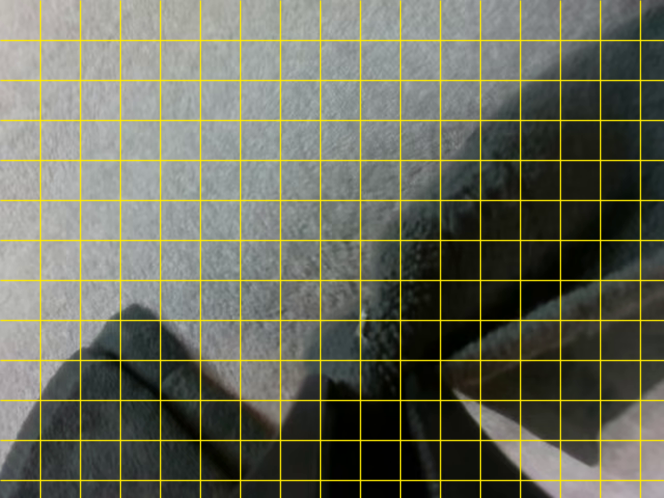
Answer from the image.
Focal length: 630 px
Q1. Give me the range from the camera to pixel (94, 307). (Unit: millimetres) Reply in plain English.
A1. Relative to the camera, pixel (94, 307) sits at a depth of 376 mm.

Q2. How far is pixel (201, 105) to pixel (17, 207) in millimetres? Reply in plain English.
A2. Pixel (201, 105) and pixel (17, 207) are 139 mm apart.

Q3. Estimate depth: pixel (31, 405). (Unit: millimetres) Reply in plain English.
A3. From where the picture was taken, pixel (31, 405) is about 395 mm away.

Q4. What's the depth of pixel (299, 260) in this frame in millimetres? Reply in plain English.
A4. Pixel (299, 260) is at a depth of 334 mm.

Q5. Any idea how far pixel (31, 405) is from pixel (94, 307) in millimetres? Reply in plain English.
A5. distance from pixel (31, 405) to pixel (94, 307) is roughly 80 mm

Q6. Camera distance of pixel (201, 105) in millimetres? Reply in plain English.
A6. The camera sees pixel (201, 105) at a depth of 347 mm.

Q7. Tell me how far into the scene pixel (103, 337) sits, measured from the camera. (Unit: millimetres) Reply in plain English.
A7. The image puts pixel (103, 337) at a depth of 350 mm.

